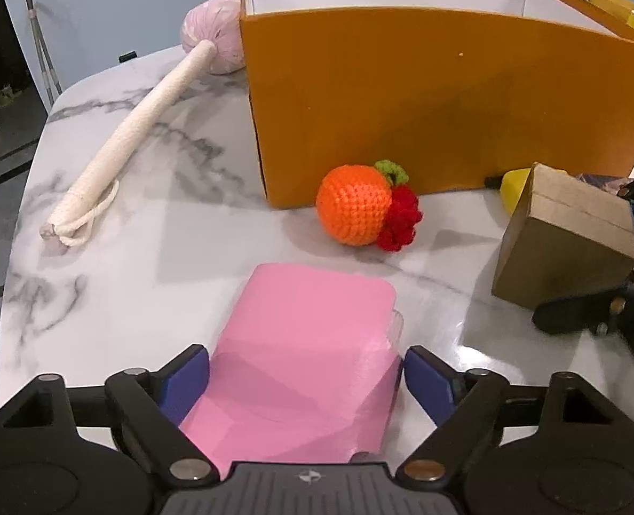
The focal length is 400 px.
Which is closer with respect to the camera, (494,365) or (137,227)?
(494,365)

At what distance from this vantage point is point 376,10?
0.460 ft

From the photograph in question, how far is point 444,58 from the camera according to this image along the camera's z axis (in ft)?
0.522

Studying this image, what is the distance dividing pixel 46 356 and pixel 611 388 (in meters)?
0.279

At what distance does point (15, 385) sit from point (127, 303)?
79mm

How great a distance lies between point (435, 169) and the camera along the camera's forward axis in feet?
0.689

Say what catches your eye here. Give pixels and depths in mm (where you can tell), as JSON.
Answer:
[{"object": "marble table", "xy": [149, 232], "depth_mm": 217}, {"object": "pink wallet", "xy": [309, 355]}, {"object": "big orange box", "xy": [443, 83], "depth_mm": 169}, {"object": "red flower", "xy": [402, 220], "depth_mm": 181}]

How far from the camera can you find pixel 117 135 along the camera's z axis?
238mm

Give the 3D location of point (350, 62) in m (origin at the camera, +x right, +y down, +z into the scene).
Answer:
(0.015, -0.084, 0.158)

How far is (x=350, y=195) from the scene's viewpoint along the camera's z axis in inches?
7.04

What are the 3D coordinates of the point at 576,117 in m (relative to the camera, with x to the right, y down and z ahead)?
(0.153, -0.082, 0.188)

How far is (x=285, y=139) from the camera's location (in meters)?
0.185

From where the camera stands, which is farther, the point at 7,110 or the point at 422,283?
the point at 7,110

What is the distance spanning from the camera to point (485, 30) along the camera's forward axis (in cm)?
14.8

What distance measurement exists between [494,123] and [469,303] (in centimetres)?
9.6

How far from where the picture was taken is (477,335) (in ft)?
0.551

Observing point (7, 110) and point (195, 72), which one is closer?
point (195, 72)

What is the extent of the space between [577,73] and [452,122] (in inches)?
3.24
